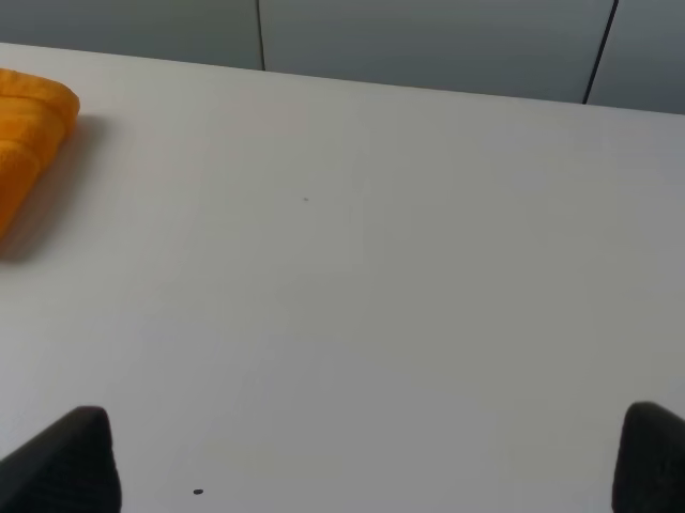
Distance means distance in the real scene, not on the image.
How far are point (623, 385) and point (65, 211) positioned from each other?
425 millimetres

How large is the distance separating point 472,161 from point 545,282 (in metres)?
0.138

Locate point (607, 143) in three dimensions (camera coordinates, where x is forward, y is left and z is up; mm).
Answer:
(596, -238, 105)

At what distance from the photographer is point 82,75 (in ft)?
2.061

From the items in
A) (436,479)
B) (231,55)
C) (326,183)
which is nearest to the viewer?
(436,479)

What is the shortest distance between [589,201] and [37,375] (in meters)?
0.435

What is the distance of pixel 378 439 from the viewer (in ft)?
1.300

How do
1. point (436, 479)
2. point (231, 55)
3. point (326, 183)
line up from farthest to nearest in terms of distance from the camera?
point (231, 55)
point (326, 183)
point (436, 479)

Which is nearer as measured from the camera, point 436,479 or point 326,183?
point 436,479

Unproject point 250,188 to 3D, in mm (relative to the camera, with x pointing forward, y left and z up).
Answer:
(537, 77, 58)

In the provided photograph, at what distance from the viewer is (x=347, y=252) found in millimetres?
497

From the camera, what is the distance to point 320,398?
414 millimetres

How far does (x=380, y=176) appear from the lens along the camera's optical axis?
0.554 metres

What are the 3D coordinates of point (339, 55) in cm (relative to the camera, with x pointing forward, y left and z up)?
(75.1, 0.6, 23.4)

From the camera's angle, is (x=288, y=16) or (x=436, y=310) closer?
(x=436, y=310)

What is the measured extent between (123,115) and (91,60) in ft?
0.326

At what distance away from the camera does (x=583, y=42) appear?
0.703m

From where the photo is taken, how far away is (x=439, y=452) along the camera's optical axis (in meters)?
0.393

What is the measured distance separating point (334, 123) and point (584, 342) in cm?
29.2

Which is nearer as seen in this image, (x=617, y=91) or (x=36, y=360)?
(x=36, y=360)

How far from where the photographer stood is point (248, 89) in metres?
0.628

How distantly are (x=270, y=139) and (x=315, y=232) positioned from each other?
0.120 metres

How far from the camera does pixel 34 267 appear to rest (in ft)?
1.554
